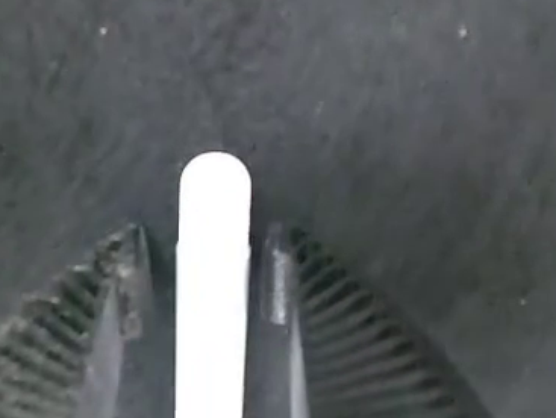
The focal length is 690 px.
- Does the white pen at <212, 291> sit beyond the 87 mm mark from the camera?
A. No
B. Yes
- B. Yes
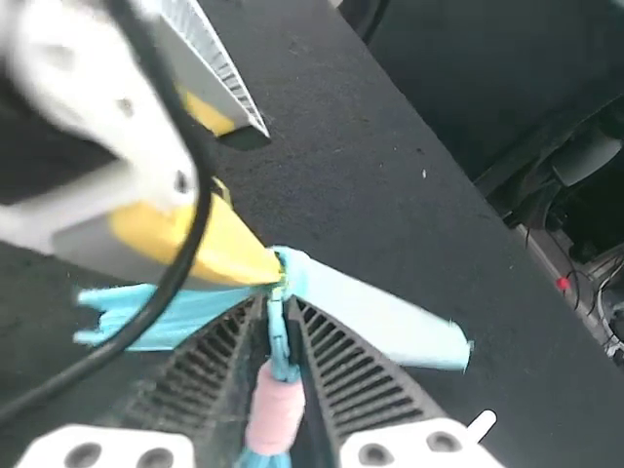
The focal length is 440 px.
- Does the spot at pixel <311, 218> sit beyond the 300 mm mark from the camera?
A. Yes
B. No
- A. Yes
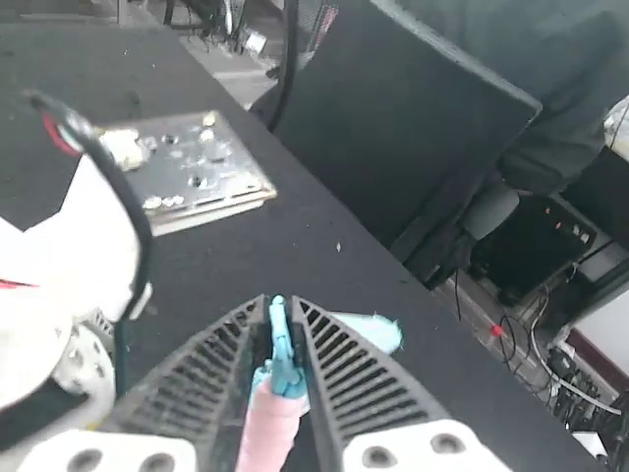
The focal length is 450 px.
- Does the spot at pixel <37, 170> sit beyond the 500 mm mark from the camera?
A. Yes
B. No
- B. No
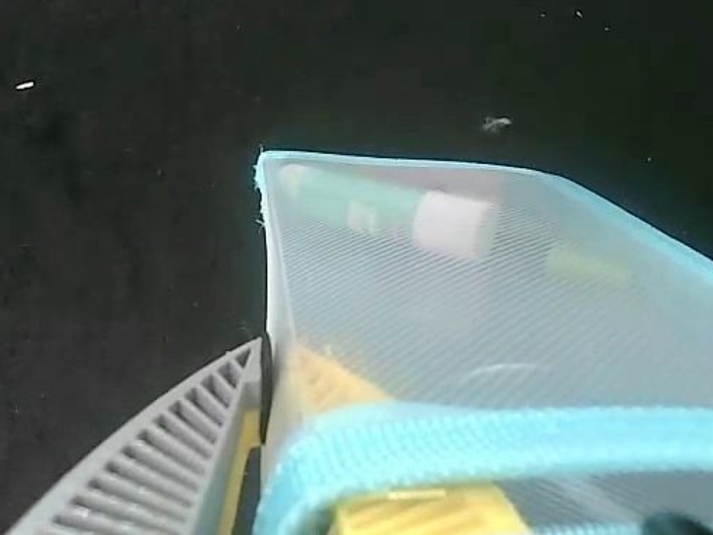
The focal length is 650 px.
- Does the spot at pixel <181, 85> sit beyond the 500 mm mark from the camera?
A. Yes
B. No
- B. No
